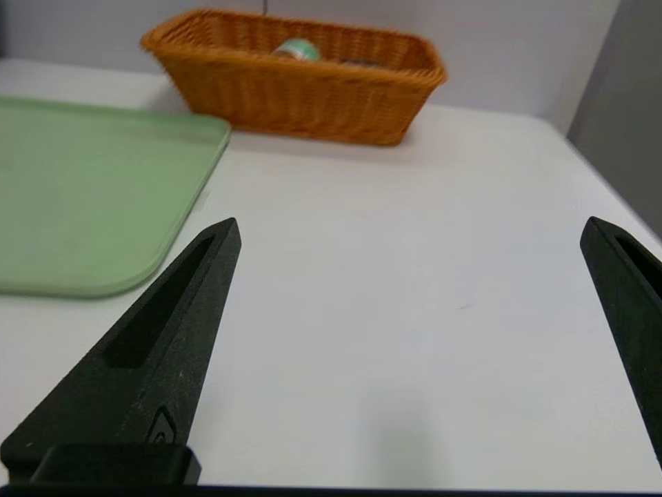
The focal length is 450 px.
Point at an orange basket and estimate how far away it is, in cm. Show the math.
Location: (325, 99)
Endpoints: (159, 61), (429, 93)
Span in pixels = √((429 - 159)² + (93 - 61)²) = 272 px
True span ≈ 25.3 cm
Depth = focal length · true span / span in pixels = 450 · 25.3 / 272 = 41.9 cm
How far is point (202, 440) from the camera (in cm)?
20.1
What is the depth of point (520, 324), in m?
0.288
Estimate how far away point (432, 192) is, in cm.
41.2
